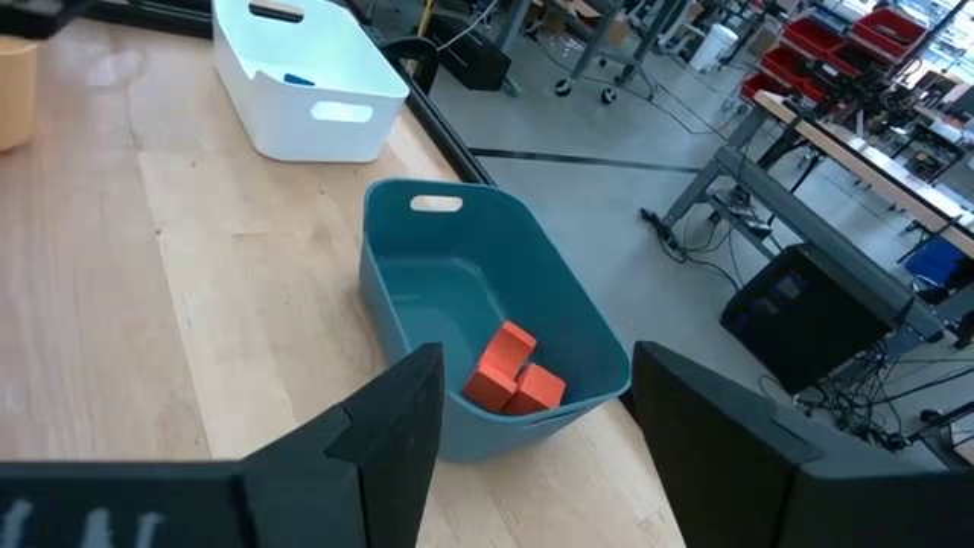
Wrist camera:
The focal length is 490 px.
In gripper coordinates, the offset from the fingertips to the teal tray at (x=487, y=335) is 0.011 m left, 0.129 m down and 0.264 m forward.
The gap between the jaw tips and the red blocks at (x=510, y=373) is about 0.252 m.
